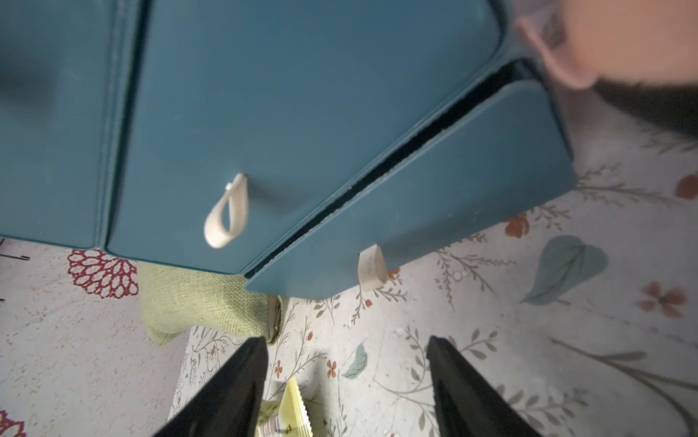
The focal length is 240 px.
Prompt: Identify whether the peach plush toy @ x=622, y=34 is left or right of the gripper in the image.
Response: right

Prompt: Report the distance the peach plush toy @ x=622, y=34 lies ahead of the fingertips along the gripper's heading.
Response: about 0.5cm

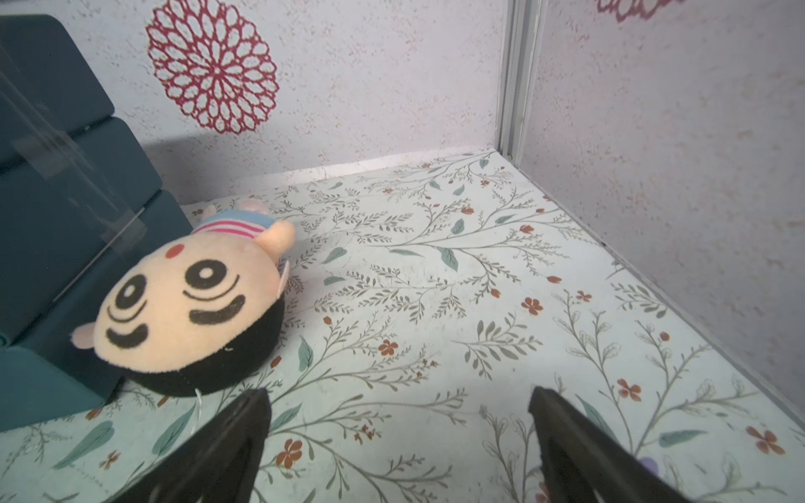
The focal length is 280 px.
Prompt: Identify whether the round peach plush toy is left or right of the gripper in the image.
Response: left

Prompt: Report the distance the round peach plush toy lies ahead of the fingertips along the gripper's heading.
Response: about 7.4cm

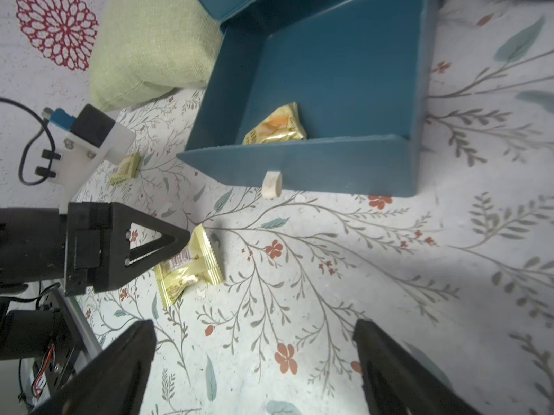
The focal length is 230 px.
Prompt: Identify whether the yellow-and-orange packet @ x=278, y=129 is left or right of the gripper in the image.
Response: right

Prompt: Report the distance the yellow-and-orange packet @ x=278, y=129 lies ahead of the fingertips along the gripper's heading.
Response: about 15.4cm

